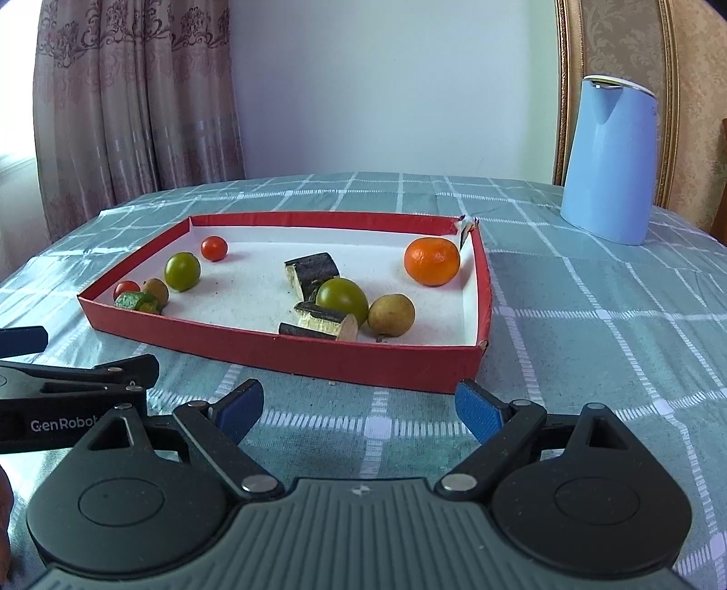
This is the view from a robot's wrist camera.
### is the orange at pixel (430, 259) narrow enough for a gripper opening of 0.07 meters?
yes

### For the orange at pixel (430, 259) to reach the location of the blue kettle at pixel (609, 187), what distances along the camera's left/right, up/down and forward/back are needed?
0.281 meters right, 0.122 meters up, 0.089 meters forward

